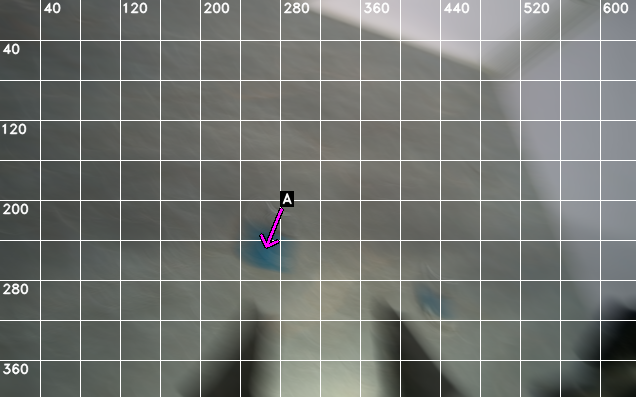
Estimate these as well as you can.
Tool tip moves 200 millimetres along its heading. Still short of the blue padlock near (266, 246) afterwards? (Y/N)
N

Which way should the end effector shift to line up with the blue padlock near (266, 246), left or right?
left

